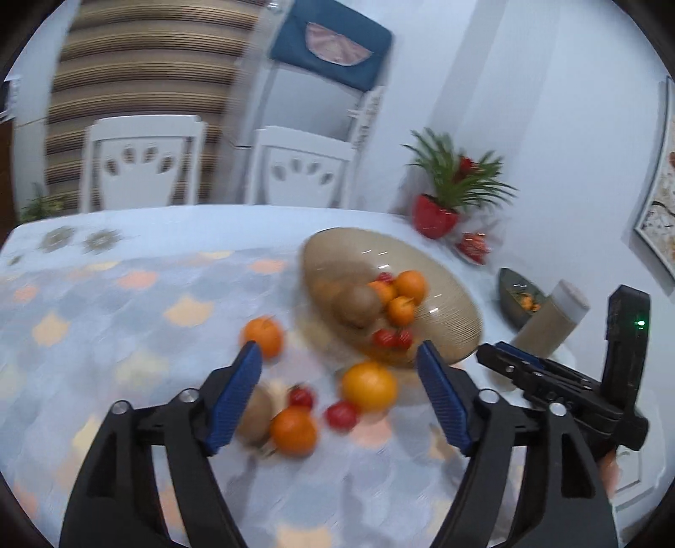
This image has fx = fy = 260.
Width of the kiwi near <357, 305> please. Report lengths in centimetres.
About 5.8 cm.

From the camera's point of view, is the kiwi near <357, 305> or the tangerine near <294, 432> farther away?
My answer is the kiwi.

